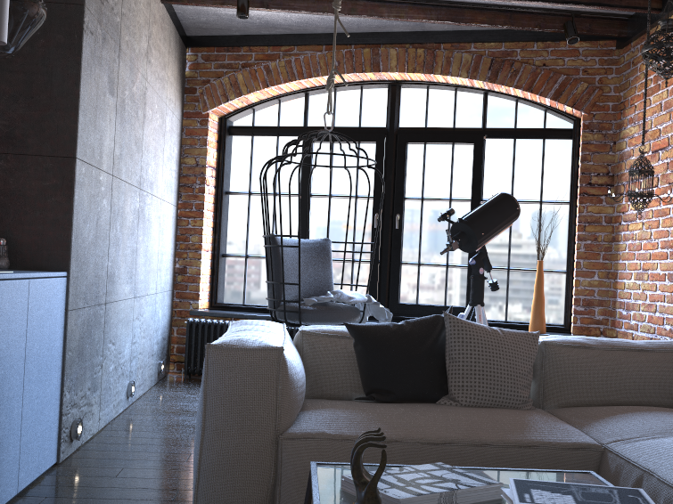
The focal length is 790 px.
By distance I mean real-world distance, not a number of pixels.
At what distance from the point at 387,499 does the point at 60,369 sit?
7.15 feet

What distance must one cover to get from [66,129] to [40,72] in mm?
271

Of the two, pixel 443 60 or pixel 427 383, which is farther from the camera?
pixel 443 60

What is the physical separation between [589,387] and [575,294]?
2374 mm

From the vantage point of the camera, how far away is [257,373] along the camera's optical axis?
2.60 metres

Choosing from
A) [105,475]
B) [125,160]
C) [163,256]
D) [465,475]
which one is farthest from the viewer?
[163,256]

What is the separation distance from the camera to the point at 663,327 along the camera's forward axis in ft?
15.5

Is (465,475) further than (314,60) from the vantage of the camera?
No

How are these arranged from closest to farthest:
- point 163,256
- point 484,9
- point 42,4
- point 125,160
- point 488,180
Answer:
point 42,4 → point 125,160 → point 484,9 → point 163,256 → point 488,180

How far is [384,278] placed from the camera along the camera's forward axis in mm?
6235

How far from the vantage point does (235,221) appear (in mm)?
43990

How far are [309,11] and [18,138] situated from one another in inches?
95.8

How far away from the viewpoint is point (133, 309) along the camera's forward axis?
4852 mm

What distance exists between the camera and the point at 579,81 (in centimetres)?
563

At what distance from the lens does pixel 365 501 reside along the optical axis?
137 cm

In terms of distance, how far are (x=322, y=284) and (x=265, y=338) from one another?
205cm

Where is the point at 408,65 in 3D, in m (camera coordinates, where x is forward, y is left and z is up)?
(5.96, -0.55, 1.41)

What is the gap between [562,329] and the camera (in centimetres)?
584

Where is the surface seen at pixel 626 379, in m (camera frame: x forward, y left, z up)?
(3.35, -1.24, -0.55)

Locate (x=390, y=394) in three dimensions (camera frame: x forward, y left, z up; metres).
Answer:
(3.13, -0.22, -0.56)

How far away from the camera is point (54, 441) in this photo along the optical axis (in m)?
3.41

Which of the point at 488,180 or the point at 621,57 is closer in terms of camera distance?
the point at 621,57

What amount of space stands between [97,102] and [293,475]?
2118mm
